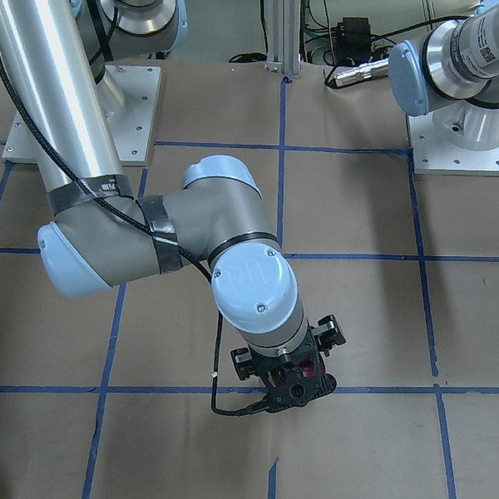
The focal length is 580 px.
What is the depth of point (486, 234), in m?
1.01
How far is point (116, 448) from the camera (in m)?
0.80
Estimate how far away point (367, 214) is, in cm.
102.5
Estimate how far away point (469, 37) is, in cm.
79.2
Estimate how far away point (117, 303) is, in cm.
91.3
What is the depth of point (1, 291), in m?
0.91
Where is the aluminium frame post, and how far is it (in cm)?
(283, 16), 108.7 cm
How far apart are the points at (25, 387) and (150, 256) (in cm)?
41.2
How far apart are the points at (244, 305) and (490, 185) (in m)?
0.71
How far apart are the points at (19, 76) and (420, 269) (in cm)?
64.3
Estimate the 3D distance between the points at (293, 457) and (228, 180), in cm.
40.6
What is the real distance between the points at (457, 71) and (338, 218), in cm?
30.6
